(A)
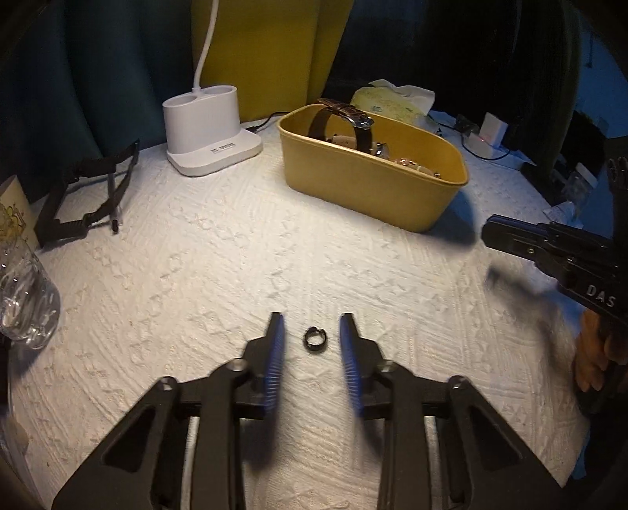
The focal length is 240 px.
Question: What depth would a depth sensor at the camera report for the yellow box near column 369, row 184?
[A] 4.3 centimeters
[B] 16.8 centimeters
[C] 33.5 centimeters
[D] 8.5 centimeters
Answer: [B] 16.8 centimeters

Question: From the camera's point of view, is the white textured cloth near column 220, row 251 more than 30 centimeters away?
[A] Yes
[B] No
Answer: [B] No

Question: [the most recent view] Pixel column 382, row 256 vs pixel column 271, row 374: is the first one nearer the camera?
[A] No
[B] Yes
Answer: [A] No

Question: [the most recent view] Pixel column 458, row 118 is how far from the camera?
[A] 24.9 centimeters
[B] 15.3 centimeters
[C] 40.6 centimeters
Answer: [C] 40.6 centimeters

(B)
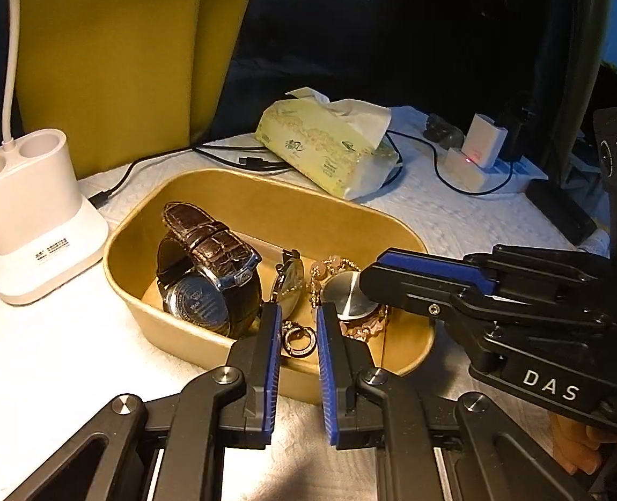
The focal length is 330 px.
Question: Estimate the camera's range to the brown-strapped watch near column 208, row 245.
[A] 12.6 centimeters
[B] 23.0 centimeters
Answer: [A] 12.6 centimeters

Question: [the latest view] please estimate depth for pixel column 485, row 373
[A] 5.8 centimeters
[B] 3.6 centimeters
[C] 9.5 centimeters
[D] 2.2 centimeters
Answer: [C] 9.5 centimeters

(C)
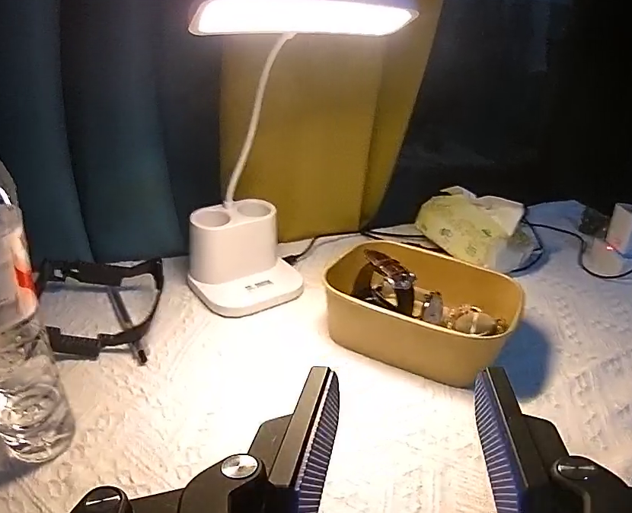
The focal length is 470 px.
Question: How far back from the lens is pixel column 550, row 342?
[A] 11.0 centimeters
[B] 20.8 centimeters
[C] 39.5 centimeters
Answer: [C] 39.5 centimeters

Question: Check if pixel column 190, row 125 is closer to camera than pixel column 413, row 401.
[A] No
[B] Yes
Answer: [A] No

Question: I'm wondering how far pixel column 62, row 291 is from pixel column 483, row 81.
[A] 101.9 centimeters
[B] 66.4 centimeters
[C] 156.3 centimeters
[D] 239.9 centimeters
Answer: [B] 66.4 centimeters

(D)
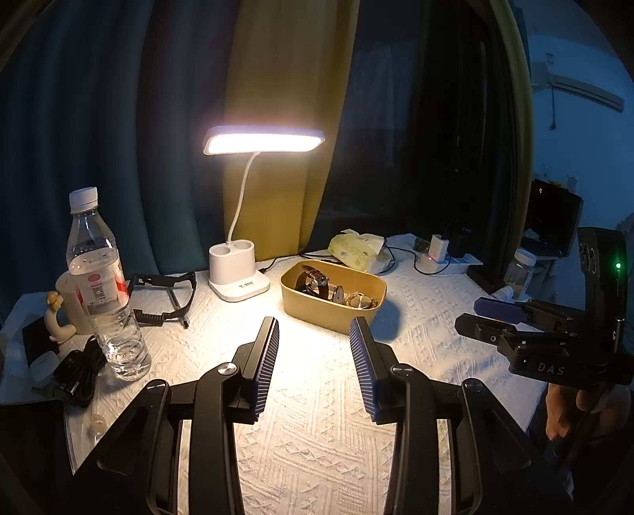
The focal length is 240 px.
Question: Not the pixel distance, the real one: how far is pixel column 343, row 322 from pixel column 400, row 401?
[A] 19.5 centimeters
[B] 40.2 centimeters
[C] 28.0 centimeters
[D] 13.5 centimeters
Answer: [C] 28.0 centimeters

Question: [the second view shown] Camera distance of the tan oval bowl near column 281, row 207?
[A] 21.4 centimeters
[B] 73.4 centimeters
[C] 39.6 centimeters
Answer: [A] 21.4 centimeters

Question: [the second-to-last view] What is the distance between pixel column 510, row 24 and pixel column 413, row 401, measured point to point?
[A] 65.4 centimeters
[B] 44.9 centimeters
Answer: [A] 65.4 centimeters

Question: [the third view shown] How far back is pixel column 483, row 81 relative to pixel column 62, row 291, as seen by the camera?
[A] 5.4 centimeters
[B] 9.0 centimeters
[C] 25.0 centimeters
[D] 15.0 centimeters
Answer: [C] 25.0 centimeters

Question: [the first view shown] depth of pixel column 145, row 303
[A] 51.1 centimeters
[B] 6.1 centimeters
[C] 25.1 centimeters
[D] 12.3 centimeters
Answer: [D] 12.3 centimeters

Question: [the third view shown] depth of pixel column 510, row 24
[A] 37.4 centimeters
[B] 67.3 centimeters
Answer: [B] 67.3 centimeters

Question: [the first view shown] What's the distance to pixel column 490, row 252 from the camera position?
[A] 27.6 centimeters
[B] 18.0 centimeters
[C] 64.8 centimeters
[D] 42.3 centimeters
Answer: [B] 18.0 centimeters

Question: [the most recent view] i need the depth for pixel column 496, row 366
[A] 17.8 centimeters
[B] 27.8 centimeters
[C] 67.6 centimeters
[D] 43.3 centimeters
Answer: [B] 27.8 centimeters

